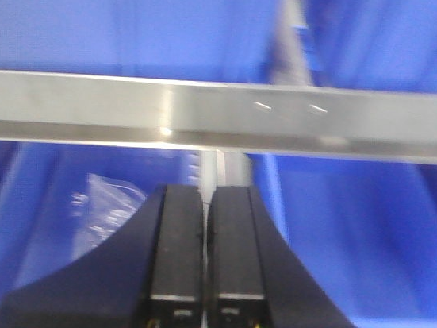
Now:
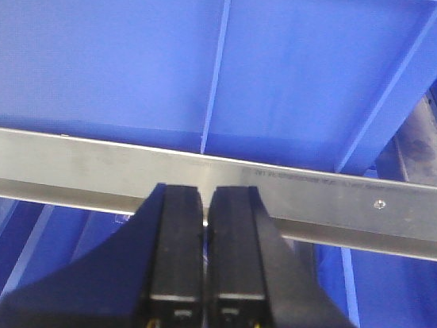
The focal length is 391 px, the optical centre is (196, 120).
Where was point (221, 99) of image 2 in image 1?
[142, 28]
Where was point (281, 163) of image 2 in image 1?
[192, 79]
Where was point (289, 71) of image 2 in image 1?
[183, 3]
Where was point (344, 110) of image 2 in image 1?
[225, 31]
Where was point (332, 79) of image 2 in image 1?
[213, 7]
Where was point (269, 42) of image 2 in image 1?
out of view
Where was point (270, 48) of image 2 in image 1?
out of view
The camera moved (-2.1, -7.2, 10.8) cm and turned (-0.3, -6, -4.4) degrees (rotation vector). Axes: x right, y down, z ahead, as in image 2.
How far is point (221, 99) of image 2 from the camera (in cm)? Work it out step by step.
Same point in image 1: (142, 28)
Lens distortion: small
Without the rotation = (142, 28) rotated by (0.3, 6, 4.4) degrees = (190, 24)
Shift in y = 24 - 99 = -75 px
Pixels from centre = 24 - 120 = -96 px
Depth = (focal length × move down - pixels from centre × move ahead) / shift = (391 × (-7.2) - (-96) × 10.8) / (-75) = (-2815.2 - (-1036.8)) / (-75) = -1778.4 / (-75) = 23.7 cm
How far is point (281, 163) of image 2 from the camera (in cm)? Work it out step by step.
Same point in image 1: (192, 79)
Lens distortion: small
Without the rotation = (192, 79) rotated by (0.3, 6, 4.4) degrees = (236, 78)
Shift in y = 78 - 163 = -85 px
Pixels from centre = 78 - 120 = -42 px
Depth = (focal length × move down - pixels from centre × move ahead) / shift = (391 × (-7.2) - (-42) × 10.8) / (-85) = (-2815.2 - (-453.6)) / (-85) = -2361.6 / (-85) = 27.8 cm
